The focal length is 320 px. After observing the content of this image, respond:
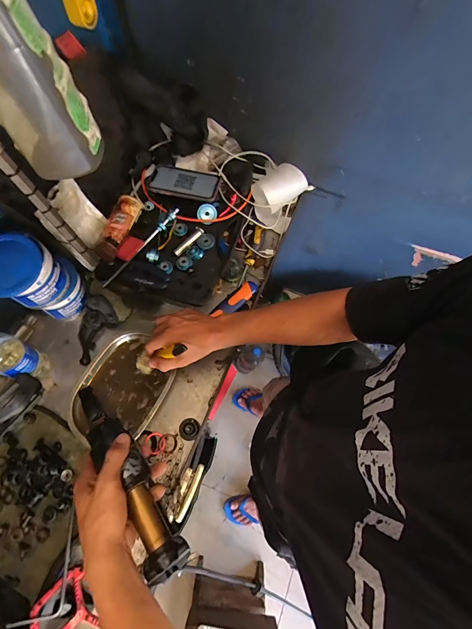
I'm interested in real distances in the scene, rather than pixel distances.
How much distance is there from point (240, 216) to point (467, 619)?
657 millimetres

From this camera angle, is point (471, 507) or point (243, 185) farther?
point (243, 185)

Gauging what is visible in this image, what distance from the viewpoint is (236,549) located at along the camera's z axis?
4.028 ft

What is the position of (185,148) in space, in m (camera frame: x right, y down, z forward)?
(-0.112, -0.364, 0.696)

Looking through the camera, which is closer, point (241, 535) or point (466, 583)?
point (466, 583)

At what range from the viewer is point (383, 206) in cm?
75.2

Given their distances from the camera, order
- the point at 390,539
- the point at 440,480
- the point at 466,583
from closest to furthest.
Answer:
the point at 466,583 → the point at 440,480 → the point at 390,539

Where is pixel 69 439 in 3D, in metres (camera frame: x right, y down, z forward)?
(-0.300, 0.225, 0.572)

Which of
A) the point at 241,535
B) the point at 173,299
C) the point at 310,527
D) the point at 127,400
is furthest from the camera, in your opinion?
the point at 241,535

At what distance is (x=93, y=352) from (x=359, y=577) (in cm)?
57.6

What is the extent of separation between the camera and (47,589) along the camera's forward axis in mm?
468

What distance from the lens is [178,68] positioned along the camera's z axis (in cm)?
65.2

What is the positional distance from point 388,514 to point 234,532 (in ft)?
4.04

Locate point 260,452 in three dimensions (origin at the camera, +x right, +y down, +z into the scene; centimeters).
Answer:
(4.4, 24.7, 56.9)

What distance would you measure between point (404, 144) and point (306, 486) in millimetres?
613

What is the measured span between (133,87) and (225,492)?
1352mm

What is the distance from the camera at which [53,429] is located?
579mm

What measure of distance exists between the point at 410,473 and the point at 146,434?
18.38 inches

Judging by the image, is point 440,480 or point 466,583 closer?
point 466,583

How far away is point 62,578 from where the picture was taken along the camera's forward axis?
0.48 m

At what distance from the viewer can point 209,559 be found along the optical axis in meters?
1.20

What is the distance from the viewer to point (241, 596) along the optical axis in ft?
3.25

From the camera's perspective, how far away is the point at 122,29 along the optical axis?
59.5 centimetres
